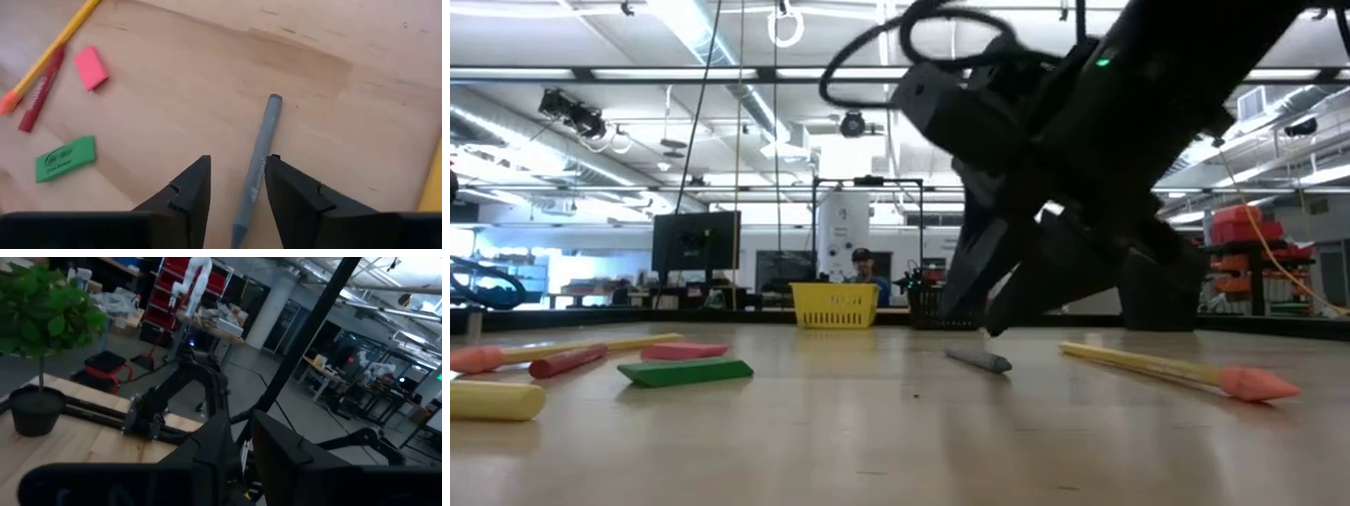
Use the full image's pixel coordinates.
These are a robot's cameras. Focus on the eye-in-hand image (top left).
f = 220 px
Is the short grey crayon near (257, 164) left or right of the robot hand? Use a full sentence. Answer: To bring the tool in line with the short grey crayon near (257, 164), nudge it right.
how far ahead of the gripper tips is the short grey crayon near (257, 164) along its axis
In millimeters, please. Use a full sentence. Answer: Projected onto the approach axis, the distance from the fingertips to the short grey crayon near (257, 164) comes to 15 mm.
